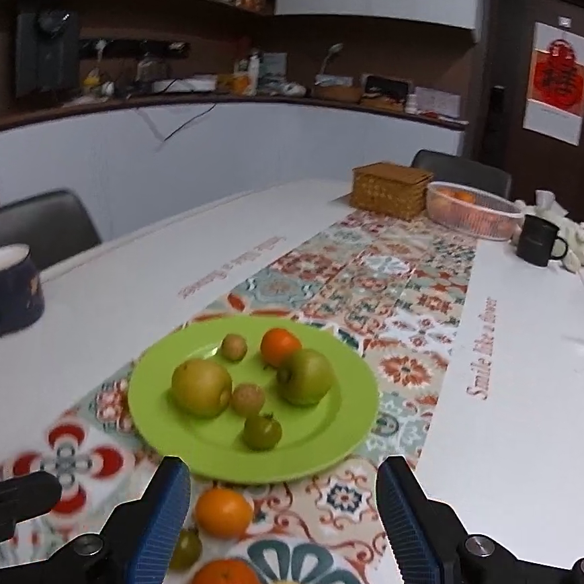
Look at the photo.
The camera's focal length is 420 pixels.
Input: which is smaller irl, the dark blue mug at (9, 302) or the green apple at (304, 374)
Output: the green apple
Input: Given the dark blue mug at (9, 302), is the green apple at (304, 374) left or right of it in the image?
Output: right
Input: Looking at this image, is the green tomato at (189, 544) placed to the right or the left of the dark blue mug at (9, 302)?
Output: right
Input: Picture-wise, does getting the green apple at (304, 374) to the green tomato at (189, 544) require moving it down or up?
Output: down
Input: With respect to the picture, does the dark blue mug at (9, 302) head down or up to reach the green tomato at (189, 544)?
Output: down
